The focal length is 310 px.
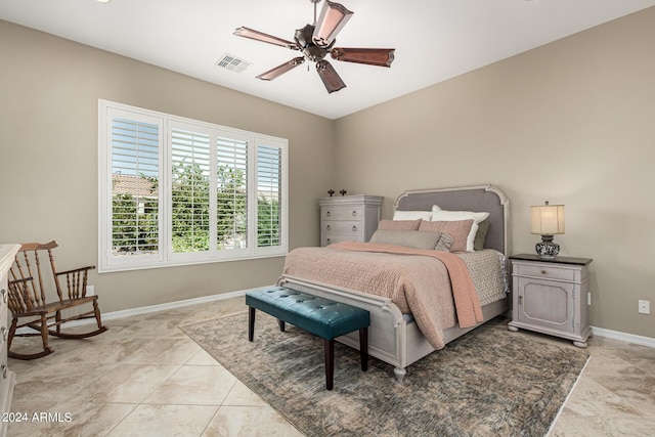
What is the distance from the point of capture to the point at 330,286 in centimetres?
264

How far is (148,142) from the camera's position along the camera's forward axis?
3.67 meters

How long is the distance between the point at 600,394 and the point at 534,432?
28.4 inches

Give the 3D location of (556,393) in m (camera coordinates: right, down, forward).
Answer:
(1.43, 1.10, 1.96)

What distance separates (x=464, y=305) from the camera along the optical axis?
250 cm

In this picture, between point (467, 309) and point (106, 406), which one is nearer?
point (106, 406)

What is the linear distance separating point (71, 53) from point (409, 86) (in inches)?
155

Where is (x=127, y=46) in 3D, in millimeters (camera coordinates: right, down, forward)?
(-2134, -1834, 3332)

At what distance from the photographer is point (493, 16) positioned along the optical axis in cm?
282

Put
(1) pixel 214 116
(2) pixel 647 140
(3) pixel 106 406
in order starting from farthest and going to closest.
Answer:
(1) pixel 214 116 → (2) pixel 647 140 → (3) pixel 106 406

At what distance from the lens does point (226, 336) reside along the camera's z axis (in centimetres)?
292

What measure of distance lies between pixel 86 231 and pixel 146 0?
7.61ft

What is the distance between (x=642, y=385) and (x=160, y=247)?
4469mm

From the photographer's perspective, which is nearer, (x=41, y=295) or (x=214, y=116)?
(x=41, y=295)

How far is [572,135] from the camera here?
3125mm

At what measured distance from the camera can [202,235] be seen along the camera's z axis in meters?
4.09

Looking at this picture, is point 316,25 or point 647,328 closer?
point 316,25

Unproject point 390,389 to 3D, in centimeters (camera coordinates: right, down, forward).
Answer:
(40, 109, 200)

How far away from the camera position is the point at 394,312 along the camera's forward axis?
83.3 inches

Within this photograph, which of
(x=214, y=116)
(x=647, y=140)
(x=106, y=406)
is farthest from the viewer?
(x=214, y=116)

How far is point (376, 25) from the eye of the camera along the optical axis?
2.93 metres

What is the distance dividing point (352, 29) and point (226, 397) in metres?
3.23

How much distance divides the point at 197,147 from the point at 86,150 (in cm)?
116
